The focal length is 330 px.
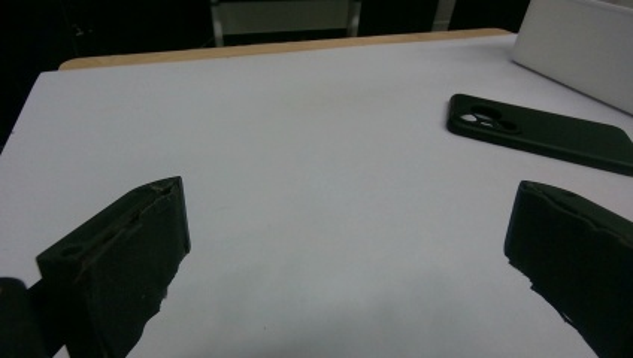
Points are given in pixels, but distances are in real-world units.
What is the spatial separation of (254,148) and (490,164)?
0.644ft

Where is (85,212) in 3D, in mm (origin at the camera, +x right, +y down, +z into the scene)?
(-145, 21, 202)

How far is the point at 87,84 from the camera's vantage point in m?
0.33

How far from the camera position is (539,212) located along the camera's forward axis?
0.269ft

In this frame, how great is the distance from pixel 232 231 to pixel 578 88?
0.45 m

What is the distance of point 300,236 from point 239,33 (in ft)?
5.57

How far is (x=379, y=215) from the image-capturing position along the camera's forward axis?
0.22 meters

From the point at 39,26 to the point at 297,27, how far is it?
111.4 centimetres

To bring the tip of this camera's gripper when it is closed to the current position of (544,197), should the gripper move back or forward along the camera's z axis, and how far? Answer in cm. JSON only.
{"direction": "back", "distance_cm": 3.1}

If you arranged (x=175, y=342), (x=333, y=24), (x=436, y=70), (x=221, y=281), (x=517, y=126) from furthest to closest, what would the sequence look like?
(x=333, y=24) > (x=436, y=70) > (x=517, y=126) > (x=221, y=281) > (x=175, y=342)

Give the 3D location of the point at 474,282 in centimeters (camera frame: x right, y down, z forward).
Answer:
(8.9, 5.8, 18.2)

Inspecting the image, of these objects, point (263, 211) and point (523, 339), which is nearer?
point (523, 339)

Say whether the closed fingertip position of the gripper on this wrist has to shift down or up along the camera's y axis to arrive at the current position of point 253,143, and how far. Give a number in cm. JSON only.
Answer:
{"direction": "up", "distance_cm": 3.2}

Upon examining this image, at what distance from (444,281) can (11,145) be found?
0.33 metres

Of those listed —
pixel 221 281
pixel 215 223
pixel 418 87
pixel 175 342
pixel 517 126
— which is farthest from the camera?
pixel 418 87

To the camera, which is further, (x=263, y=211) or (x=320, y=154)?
(x=320, y=154)

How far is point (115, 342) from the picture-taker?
0.203ft

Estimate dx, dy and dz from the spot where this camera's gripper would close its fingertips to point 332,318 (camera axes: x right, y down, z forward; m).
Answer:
(-0.002, 0.067, 0.049)

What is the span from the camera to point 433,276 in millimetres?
183

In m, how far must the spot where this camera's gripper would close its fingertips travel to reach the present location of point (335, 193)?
0.12

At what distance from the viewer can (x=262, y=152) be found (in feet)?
0.86

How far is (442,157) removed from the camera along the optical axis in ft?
0.90

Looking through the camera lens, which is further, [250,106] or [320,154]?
[250,106]

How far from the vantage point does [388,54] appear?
0.46 m

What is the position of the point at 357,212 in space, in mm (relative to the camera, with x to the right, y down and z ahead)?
(27, 22, 217)

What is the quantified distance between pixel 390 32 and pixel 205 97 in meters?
2.46

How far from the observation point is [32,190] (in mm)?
213
